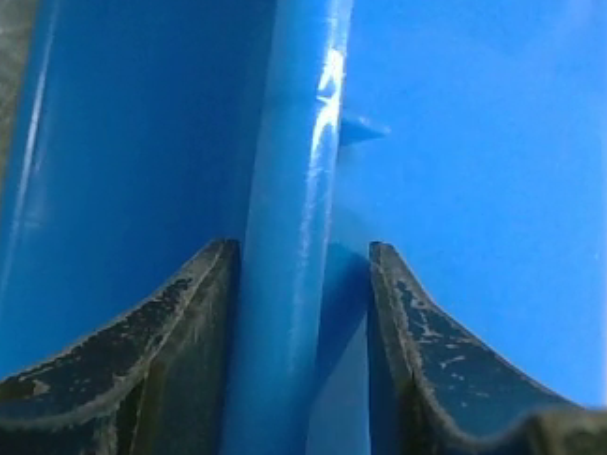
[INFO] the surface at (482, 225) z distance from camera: 18 cm
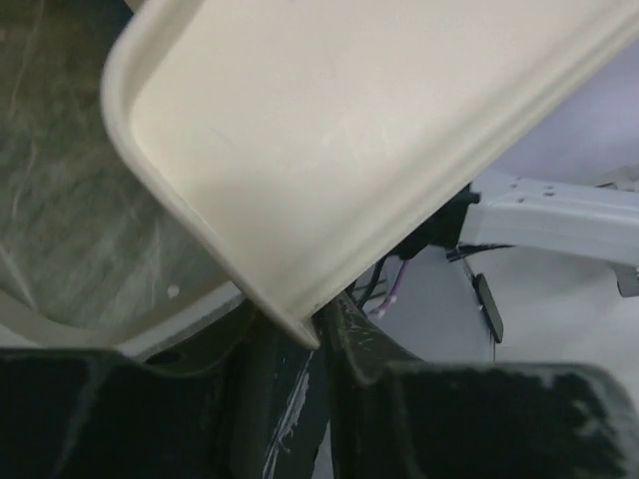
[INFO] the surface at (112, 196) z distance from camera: 25 cm
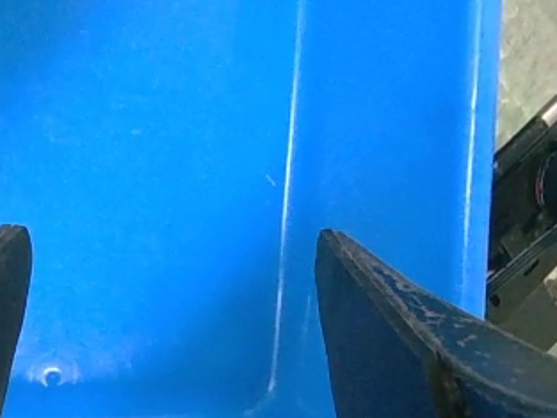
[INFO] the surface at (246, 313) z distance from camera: 38 cm
